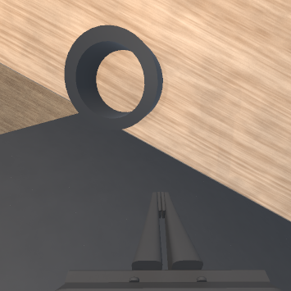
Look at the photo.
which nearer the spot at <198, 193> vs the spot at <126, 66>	spot at <126, 66>
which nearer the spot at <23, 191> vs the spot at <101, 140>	spot at <23, 191>
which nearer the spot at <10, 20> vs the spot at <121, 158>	spot at <10, 20>
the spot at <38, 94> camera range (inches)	46.7
